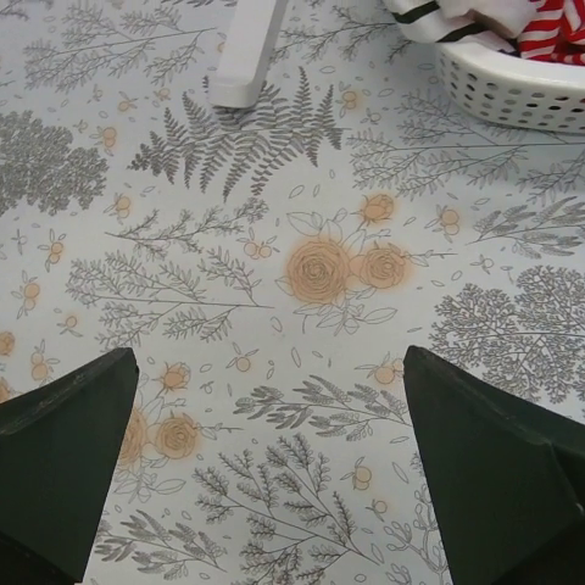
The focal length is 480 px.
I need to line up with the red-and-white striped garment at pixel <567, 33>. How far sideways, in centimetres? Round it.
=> 15 cm to the right
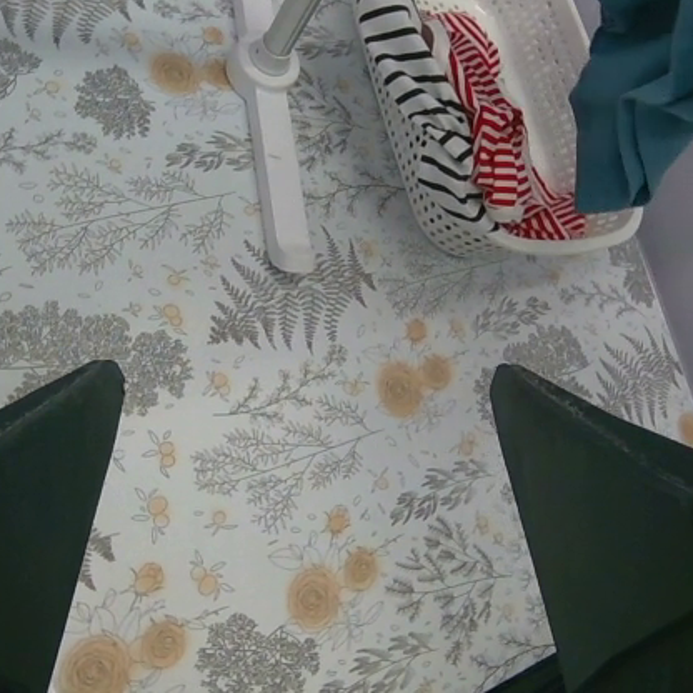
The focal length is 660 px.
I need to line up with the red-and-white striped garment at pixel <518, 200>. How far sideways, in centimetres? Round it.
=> 16 cm to the right
